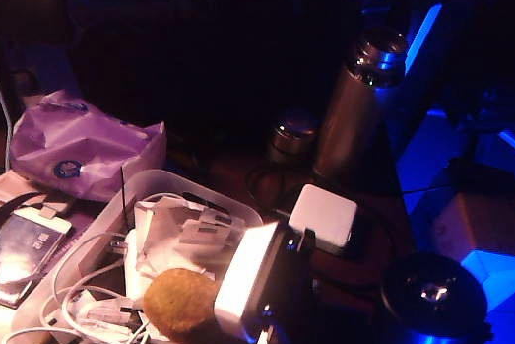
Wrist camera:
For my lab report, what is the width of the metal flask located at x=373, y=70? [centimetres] 6.7 cm
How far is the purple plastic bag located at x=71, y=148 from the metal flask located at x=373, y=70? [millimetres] 339 mm
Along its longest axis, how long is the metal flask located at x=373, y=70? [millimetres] 211 mm
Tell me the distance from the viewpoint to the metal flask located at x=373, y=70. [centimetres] 50.2 cm
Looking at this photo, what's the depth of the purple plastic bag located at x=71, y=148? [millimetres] 479 mm
